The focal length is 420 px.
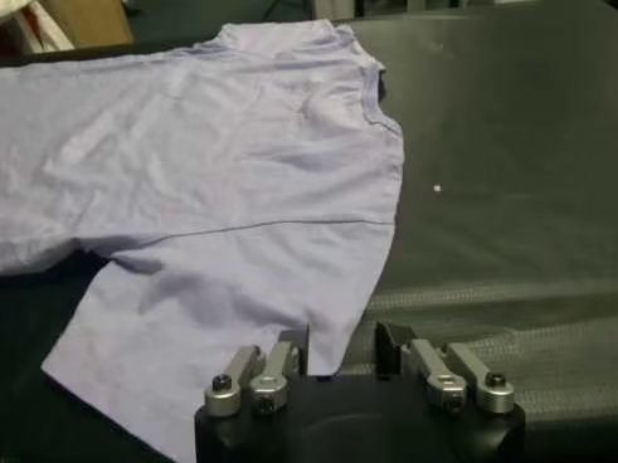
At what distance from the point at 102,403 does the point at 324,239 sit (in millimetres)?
151

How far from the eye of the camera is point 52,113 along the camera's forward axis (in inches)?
16.86

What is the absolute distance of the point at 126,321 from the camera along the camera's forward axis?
24.2cm

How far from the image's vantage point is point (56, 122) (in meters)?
0.41

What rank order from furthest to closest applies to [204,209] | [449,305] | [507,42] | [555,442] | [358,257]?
[507,42] > [204,209] > [358,257] > [449,305] > [555,442]

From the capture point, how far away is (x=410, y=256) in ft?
0.82

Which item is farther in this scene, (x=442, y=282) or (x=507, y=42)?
(x=507, y=42)

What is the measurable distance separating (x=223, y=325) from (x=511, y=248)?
0.578 feet

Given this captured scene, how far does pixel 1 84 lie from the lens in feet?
1.61

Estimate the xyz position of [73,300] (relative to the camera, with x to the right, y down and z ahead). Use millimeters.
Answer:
(-147, 43, 263)

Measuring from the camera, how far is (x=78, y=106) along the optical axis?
432 mm

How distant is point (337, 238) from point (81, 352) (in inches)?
6.34

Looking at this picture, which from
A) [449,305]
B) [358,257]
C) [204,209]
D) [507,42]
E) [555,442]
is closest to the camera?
[555,442]

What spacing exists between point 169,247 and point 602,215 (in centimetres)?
27.9

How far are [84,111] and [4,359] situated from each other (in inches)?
10.67

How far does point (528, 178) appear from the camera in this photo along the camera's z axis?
0.936 feet

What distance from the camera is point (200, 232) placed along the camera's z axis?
28.1 cm

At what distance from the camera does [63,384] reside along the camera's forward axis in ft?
0.73

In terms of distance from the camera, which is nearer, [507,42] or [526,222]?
[526,222]

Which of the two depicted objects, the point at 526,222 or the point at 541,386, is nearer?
the point at 541,386

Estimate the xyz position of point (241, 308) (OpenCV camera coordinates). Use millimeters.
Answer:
(-38, 44, 236)

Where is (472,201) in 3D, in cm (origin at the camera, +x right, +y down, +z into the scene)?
(11.1, -2.0, 27.6)

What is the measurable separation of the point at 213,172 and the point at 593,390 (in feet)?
0.91
